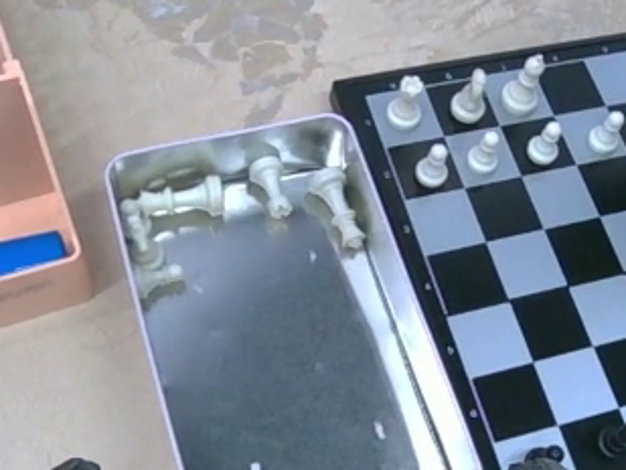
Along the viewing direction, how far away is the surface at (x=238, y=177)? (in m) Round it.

Depth: 0.43m.

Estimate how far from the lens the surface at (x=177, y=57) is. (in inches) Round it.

Looks like 19in.

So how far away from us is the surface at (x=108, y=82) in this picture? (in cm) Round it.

About 47cm from the camera.

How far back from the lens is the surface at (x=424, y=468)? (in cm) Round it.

Its depth is about 38cm.

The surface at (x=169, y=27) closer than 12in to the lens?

no

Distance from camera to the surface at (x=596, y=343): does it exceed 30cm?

yes

